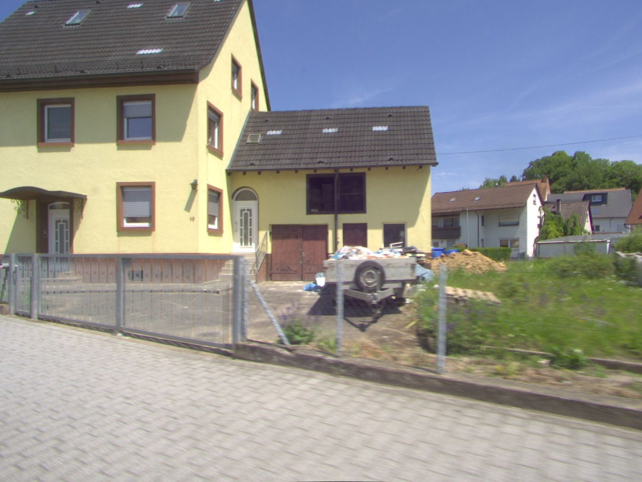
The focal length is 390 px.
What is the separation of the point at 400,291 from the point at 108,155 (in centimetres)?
1094

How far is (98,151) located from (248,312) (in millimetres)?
11684

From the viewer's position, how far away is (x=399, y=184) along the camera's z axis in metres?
15.0

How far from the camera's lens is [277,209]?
51.8 feet

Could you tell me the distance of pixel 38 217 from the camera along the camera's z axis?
46.4ft

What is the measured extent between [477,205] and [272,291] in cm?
4327

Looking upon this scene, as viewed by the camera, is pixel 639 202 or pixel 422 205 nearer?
pixel 422 205

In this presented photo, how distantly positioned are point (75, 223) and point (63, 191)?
4.65 ft

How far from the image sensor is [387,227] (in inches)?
602

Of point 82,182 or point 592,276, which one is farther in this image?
point 82,182

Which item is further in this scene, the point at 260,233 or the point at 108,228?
the point at 260,233

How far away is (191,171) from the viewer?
13369 millimetres

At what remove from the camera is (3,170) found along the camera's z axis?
1440cm

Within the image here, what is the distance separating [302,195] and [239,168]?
2632mm

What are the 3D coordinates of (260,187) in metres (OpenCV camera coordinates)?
(-2.39, -2.06, 15.89)

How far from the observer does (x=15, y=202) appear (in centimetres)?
1428

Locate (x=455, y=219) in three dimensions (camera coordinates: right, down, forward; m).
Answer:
(18.29, -2.83, 52.65)

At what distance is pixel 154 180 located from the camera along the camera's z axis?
533 inches

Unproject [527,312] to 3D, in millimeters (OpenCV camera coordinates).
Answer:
(3073, 1022, 5708)

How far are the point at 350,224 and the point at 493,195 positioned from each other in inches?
1621

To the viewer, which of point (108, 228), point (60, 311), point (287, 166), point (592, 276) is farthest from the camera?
point (287, 166)

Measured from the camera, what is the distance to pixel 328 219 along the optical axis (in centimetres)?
1552

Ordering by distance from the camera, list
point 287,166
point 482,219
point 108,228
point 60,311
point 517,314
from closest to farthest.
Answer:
1. point 517,314
2. point 60,311
3. point 108,228
4. point 287,166
5. point 482,219
